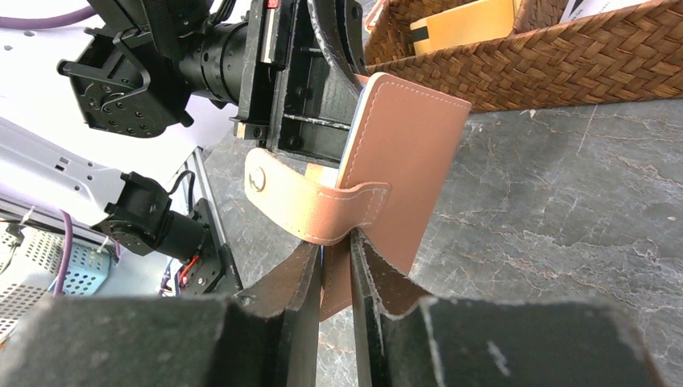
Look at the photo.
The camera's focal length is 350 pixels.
Looking down the gripper's axis, how far ahead of the tips is the brown wicker basket at column 603, row 58? Roughly is fine. Tell me briefly.
Around 0.12 m to go.
